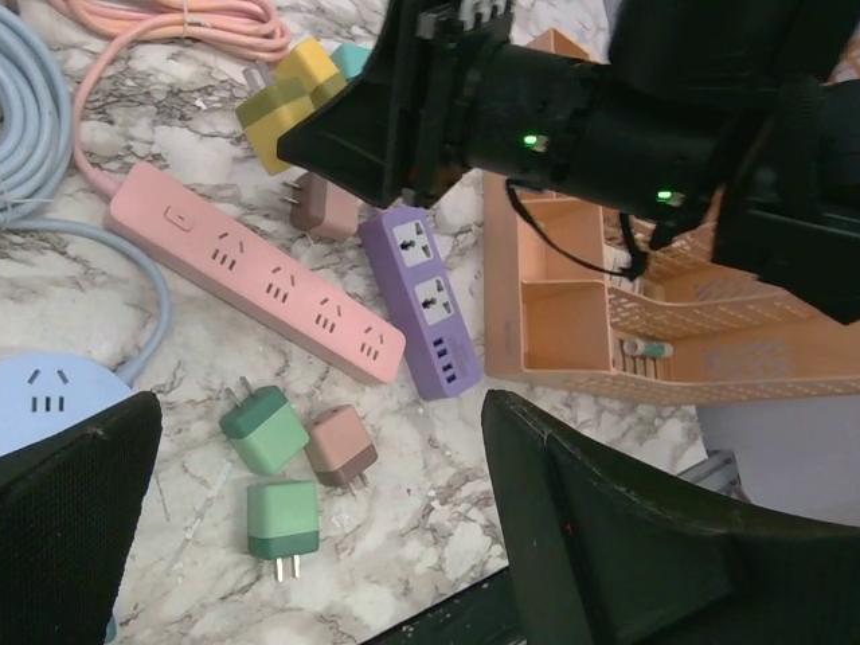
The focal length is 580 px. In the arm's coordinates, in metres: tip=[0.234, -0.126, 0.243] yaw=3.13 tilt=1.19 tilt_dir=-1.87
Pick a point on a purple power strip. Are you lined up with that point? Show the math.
Purple power strip: at (405, 261)
Going straight down, the gripper lands at: (97, 436)
Offset right in the picture ≈ 0.210 m
Offset up in the picture ≈ 0.139 m
Picture right, in the arm's axes = (cos(yaw), sin(yaw)) = (cos(3.13), sin(3.13)) = (-1.000, 0.012)
Picture up, in the arm's axes = (-sin(yaw), cos(yaw)) = (-0.012, -1.000)
Move = offset right · picture right + offset up · picture up = 0.210 · (-1.000, 0.012) + 0.139 · (-0.012, -1.000) = (-0.212, -0.136) m
Target = tip + move = (0.234, -0.126) + (-0.212, -0.136) = (0.022, -0.262) m
Distance to move = √((-0.212)² + (-0.136)²) = 0.252 m
Lined up (within 0.02 m)? 0.252 ≥ 0.02, so no
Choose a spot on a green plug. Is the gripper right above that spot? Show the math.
Green plug: at (262, 426)
Going straight down, the gripper lands at: (97, 436)
Offset right in the picture ≈ 0.093 m
Offset up in the picture ≈ 0.007 m
Picture right, in the arm's axes = (cos(yaw), sin(yaw)) = (cos(3.13), sin(3.13)) = (-1.000, 0.012)
Picture up, in the arm's axes = (-sin(yaw), cos(yaw)) = (-0.012, -1.000)
Move = offset right · picture right + offset up · picture up = 0.093 · (-1.000, 0.012) + 0.007 · (-0.012, -1.000) = (-0.093, -0.006) m
Target = tip + move = (0.234, -0.126) + (-0.093, -0.006) = (0.141, -0.132) m
Distance to move = √((-0.093)² + (-0.006)²) = 0.093 m
Lined up (within 0.02 m)? 0.093 ≥ 0.02, so no
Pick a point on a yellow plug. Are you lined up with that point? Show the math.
Yellow plug: at (278, 106)
Going straight down, the gripper lands at: (97, 436)
Offset right in the picture ≈ 0.055 m
Offset up in the picture ≈ 0.177 m
Picture right, in the arm's axes = (cos(yaw), sin(yaw)) = (cos(3.13), sin(3.13)) = (-1.000, 0.012)
Picture up, in the arm's axes = (-sin(yaw), cos(yaw)) = (-0.012, -1.000)
Move = offset right · picture right + offset up · picture up = 0.055 · (-1.000, 0.012) + 0.177 · (-0.012, -1.000) = (-0.057, -0.176) m
Target = tip + move = (0.234, -0.126) + (-0.057, -0.176) = (0.177, -0.302) m
Distance to move = √((-0.057)² + (-0.176)²) = 0.185 m
Lined up (within 0.02 m)? 0.185 ≥ 0.02, so no
